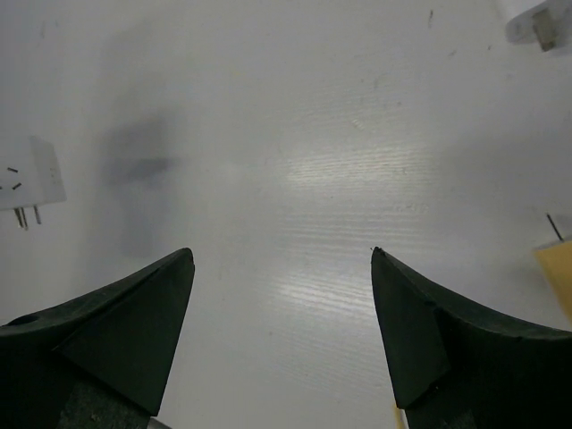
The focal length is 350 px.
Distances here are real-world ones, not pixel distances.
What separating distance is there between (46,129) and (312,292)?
0.518 m

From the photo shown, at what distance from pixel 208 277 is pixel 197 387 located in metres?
0.118

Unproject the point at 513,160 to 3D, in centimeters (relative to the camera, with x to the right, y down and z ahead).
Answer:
(12.6, -3.0, 19.9)

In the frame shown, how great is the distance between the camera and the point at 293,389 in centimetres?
29.1

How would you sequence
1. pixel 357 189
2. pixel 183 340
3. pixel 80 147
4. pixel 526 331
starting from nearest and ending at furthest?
pixel 526 331
pixel 357 189
pixel 183 340
pixel 80 147

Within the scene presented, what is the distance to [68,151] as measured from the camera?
50.2 centimetres

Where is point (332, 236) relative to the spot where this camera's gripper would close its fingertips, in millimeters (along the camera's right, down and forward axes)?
(35, -1, 117)

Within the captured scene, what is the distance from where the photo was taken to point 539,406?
51 millimetres

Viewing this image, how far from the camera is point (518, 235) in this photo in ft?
0.652

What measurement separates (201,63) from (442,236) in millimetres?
272

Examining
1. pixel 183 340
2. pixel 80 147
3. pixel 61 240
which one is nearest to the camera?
pixel 183 340

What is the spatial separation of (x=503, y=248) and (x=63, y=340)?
0.216 m

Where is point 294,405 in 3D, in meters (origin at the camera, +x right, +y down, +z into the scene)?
(0.001, 0.161, 0.291)

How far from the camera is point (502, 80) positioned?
7.90 inches

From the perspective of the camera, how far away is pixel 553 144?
18.9 centimetres

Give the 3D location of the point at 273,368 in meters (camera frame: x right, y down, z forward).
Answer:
(-0.017, 0.135, 0.302)

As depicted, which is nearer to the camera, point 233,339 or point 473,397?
point 473,397

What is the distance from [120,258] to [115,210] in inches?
2.37

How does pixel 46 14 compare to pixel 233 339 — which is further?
pixel 46 14

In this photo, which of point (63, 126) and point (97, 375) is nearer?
point (97, 375)

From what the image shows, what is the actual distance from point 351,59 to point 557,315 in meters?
0.206

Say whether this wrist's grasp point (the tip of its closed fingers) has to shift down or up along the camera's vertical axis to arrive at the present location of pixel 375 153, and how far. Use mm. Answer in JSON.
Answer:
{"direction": "up", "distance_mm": 60}

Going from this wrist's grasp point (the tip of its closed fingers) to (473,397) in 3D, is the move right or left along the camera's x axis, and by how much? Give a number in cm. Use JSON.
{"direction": "right", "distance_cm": 3.9}

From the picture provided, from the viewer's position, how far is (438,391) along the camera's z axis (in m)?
0.078

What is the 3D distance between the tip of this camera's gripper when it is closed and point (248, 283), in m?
0.175

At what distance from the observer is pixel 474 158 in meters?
0.211

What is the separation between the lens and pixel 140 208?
1.326ft
